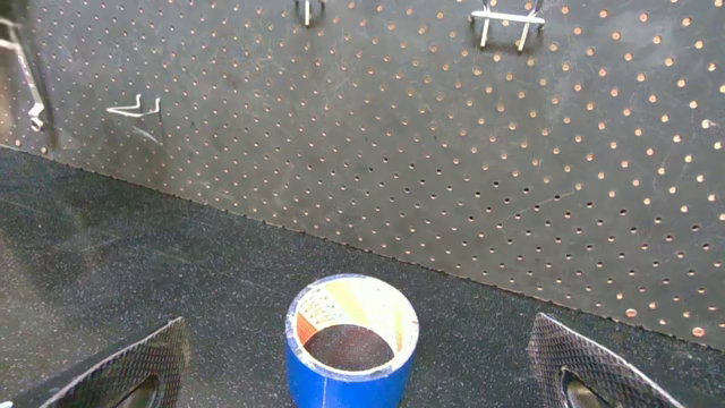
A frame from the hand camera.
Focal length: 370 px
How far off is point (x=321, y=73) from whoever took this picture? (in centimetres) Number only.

35.0

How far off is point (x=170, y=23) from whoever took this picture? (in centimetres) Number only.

38.1

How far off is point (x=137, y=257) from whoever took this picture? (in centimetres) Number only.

35.8

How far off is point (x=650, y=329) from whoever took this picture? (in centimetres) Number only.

33.5

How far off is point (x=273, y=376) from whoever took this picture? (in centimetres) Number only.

26.2

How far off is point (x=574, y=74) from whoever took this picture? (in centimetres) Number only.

28.5

